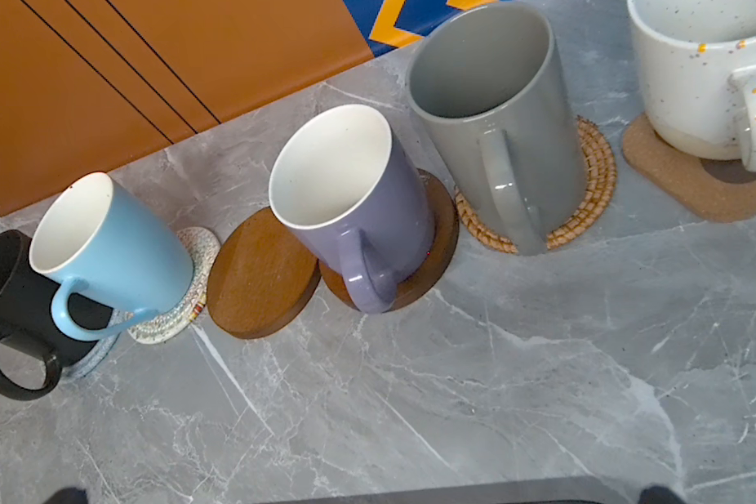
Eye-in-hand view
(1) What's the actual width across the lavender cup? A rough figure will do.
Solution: It measures about 3 inches.
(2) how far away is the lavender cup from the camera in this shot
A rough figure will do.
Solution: Roughly 12 inches.
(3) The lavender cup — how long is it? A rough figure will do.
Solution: close to 5 inches
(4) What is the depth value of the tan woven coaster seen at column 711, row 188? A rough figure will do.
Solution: Close to 12 inches.
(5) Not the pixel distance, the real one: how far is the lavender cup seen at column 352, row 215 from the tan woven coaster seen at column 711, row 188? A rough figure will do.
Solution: Just about 8 inches.
